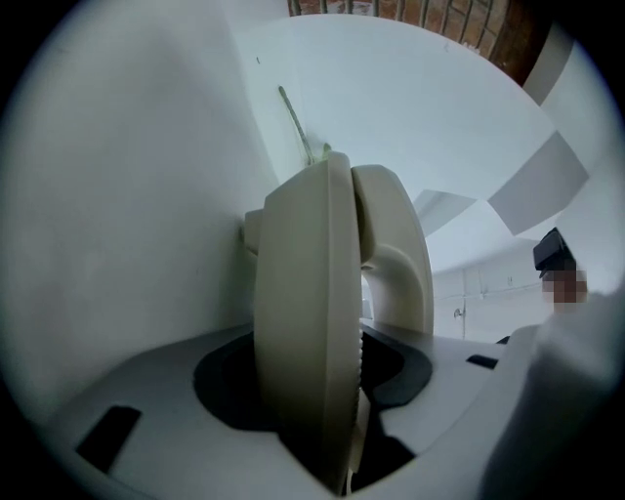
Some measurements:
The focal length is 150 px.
(1) Camera distance of the spot at x=410, y=152? No need to be exact.
Solution: 293 mm.
(2) How far does the spot at x=410, y=152 sit from the spot at x=319, y=144? No need to be exact.
Solution: 232 mm.
(3) What's the camera depth reading for the spot at x=319, y=144? No need to be exact.
Solution: 312 mm.
